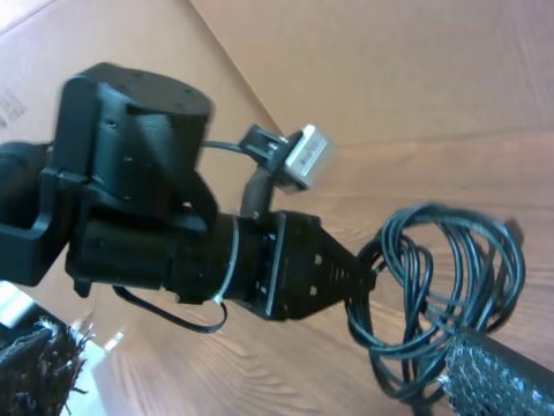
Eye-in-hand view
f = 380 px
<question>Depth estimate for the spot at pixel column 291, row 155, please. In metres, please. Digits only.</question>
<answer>0.250</answer>
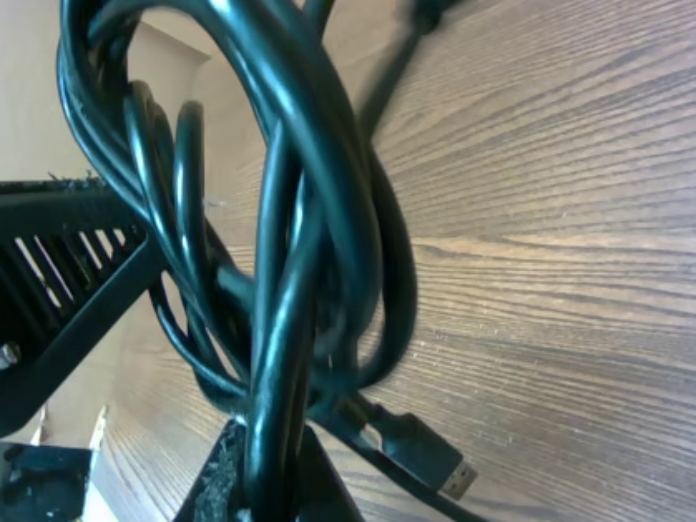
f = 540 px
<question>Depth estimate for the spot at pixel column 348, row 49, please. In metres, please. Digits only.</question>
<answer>0.621</answer>
